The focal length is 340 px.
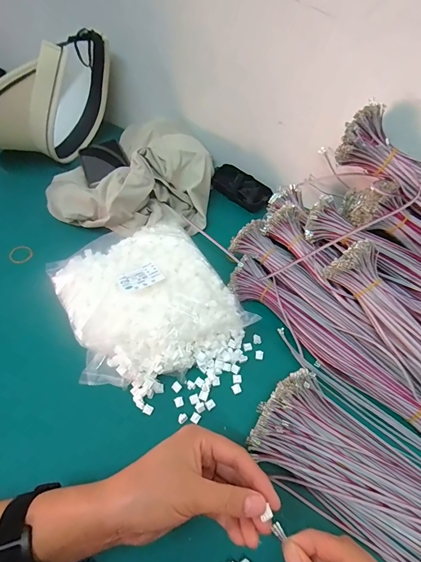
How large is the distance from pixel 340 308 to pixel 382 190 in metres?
0.138

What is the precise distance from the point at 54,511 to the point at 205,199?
1.411 ft

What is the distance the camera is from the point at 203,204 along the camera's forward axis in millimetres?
539

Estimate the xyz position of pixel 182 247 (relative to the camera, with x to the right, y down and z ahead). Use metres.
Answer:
(-0.037, -0.043, 0.445)

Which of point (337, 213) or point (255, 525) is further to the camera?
point (337, 213)

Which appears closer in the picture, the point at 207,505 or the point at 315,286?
the point at 207,505

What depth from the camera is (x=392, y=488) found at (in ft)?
1.043

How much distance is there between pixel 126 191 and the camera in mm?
468

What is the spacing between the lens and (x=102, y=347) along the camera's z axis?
367 mm

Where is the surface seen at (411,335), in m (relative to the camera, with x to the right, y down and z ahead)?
(0.208, 0.057, 0.352)

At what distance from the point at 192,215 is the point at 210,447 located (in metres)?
0.364

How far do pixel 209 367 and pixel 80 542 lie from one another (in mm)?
197

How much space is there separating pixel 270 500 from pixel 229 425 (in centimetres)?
11.6

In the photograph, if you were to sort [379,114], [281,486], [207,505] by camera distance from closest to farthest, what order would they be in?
[207,505] → [281,486] → [379,114]

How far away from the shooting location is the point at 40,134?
53.6 centimetres

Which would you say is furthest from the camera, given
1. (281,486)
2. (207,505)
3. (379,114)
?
(379,114)

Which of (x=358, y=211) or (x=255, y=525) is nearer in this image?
(x=255, y=525)

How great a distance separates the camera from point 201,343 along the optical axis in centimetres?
39.5

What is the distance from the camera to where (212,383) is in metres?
0.389

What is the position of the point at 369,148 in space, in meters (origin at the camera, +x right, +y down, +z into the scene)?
(0.174, -0.144, 0.371)

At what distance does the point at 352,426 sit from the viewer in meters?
0.363

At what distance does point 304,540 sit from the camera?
0.761 ft

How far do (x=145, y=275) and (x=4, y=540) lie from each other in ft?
0.861
